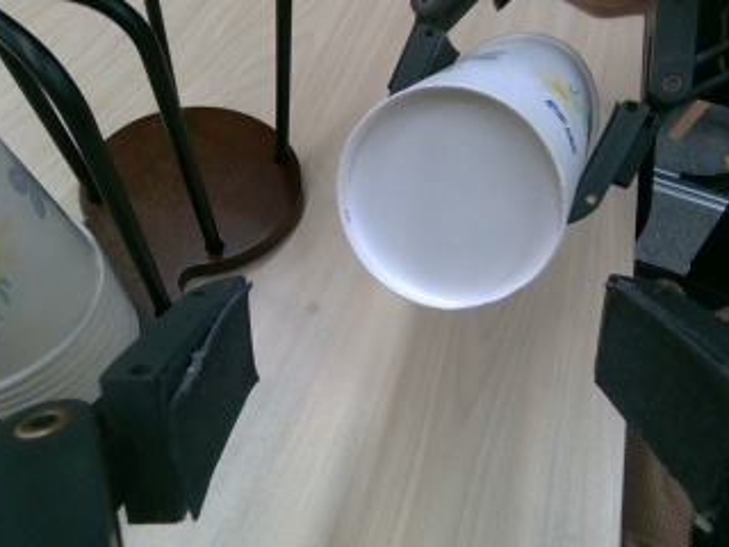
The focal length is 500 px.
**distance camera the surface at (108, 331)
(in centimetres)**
17.2 centimetres

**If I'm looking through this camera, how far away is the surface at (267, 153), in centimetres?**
26.6 centimetres

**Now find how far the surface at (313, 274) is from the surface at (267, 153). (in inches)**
2.9 inches

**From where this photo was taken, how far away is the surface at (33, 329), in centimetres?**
14.0 centimetres

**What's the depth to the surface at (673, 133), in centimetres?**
136.5 centimetres

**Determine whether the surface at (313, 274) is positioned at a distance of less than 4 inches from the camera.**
No

